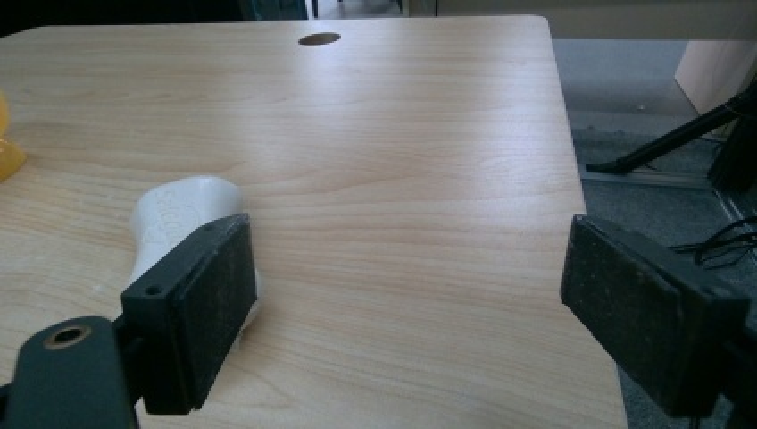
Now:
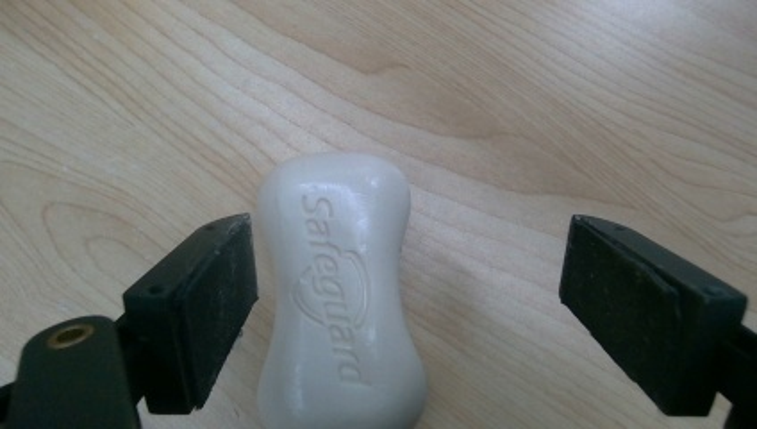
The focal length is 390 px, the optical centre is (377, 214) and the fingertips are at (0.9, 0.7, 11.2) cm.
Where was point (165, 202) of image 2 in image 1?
[61, 269]
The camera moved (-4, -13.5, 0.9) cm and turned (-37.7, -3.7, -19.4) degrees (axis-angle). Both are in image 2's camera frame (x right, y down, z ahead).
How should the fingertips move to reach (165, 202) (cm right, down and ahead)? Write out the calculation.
In image 1: (61, 269)
Lens distortion: small
Corrected for the turn = (61, 269) rotated by (37.7, 3.7, 19.4) degrees = (80, -135)
Disparity in y = -135 - 202 = -337 px
Pixels from centre = -135 - 214 = -349 px
Depth = (focal length * move down - pixels from centre * move ahead) / disparity = (390 * (-13.5) - (-349) * 0.9) / (-337) = (-5265 - (-314.1)) / (-337) = -4950.9 / (-337) = 14.7 cm
Right of the camera = (x - centre x) * depth / focal length = (165 - 377) * 14.7 / 390 = -8.0 cm
Down from the camera = (y - centre y) * depth / focal length = (202 - 214) * 14.7 / 390 = -0.5 cm
Offset = (right, down, depth) - fingertips = (-8.0, -0.5, 14.7) - (0.9, 0.7, 11.2) = (-8.9, -1.2, 3.5) cm
If I closed now, would that point be between the fingertips? no
